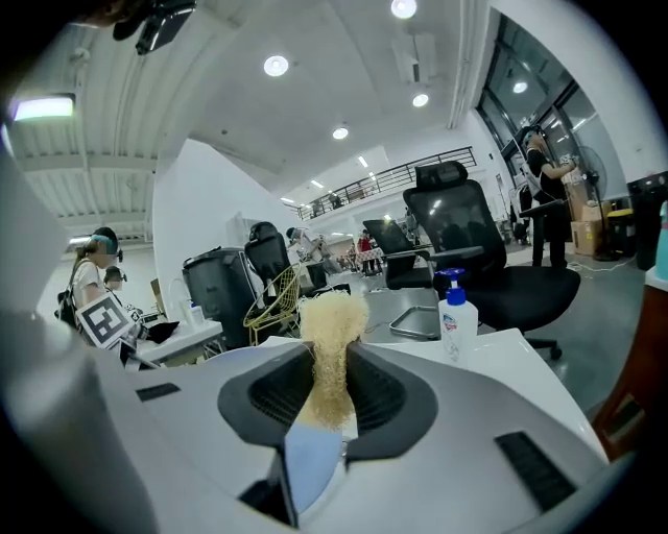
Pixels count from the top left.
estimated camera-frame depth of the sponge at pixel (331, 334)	0.10 m.
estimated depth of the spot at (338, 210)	6.05 m.
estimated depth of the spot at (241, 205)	2.88 m.
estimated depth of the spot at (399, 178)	5.11 m.
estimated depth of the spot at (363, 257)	4.42 m.
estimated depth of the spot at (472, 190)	0.69 m.
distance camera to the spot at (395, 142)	4.74 m.
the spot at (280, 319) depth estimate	0.90 m.
